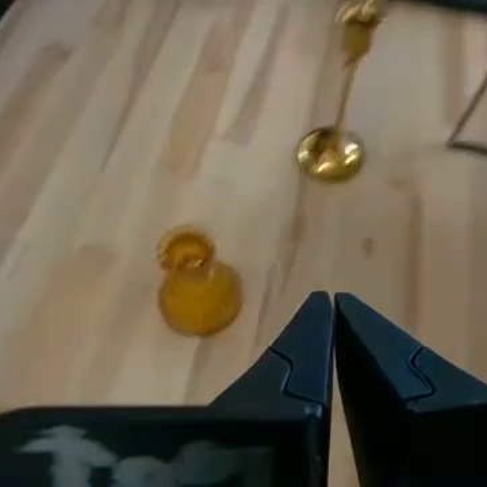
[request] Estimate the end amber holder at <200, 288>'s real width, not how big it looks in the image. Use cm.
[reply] 6.3cm or so.
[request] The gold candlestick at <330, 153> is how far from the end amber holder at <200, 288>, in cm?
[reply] 19.6cm
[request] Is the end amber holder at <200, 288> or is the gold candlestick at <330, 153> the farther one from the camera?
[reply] The more distant is the gold candlestick.
